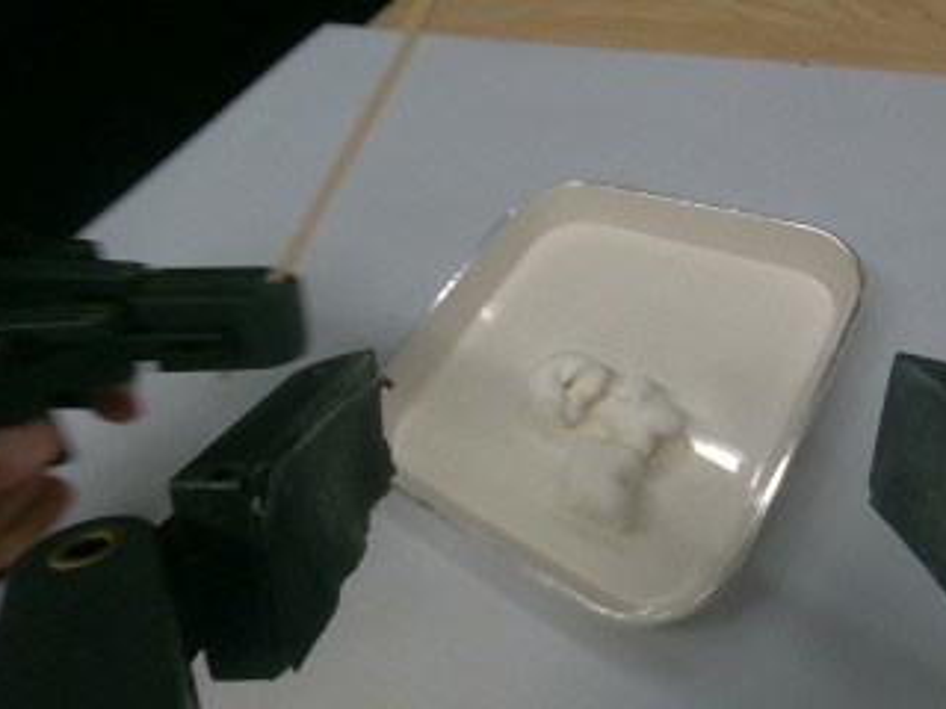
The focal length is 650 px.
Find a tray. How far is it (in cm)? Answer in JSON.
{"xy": [696, 293], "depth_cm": 24.8}
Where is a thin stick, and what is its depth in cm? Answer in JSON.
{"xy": [279, 273], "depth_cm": 17.6}
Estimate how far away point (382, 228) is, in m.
0.336
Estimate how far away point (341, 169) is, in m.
0.383
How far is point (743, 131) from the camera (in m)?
0.298
